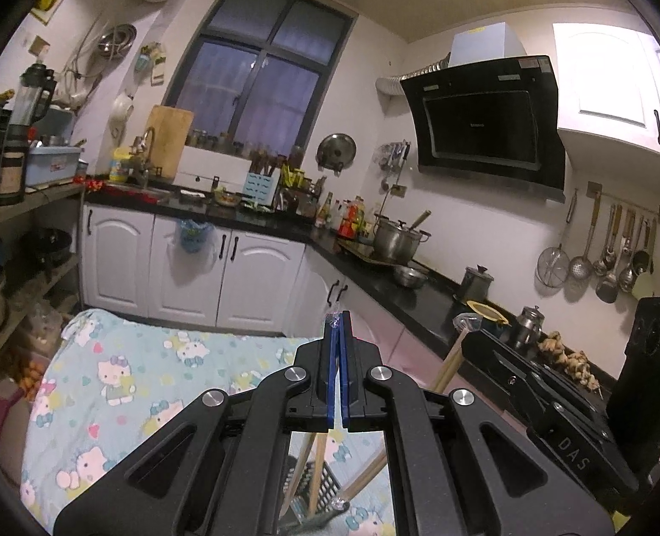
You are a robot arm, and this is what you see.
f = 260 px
Tell me the distance between the camera and point (x=382, y=254). Its depth is about 121.2 cm.
Distance from point (x=391, y=145) to the black range hood seen at (x=482, y=123)? roughly 91.8 cm
Depth of the black range hood seen at (x=482, y=123) from the viewer? 90.0 cm.
Tell me how far into the scene point (x=441, y=109) sits, measured from the camera. Close to 106.2 cm.
Estimate the camera's range to point (x=199, y=312). Close to 132.5 cm.
How much distance separates the camera from point (x=179, y=295)? The depth is 123.2 cm.
What distance separates point (x=352, y=393) from the camera? Its depth is about 7.4 cm.
